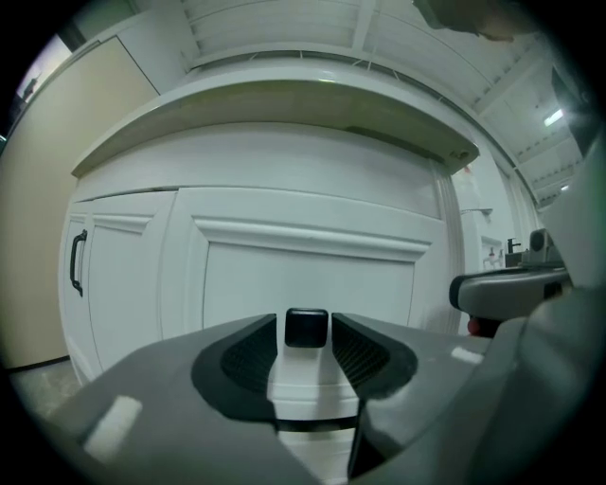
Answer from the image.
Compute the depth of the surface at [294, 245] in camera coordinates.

11.5cm from the camera.

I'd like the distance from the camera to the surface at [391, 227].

11.9cm or so.

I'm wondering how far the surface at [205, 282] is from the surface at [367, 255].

Best guess: 14.5cm.

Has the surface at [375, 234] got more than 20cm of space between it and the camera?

no

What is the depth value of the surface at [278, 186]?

I'd estimate 12.5cm.

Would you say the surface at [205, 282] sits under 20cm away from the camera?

yes

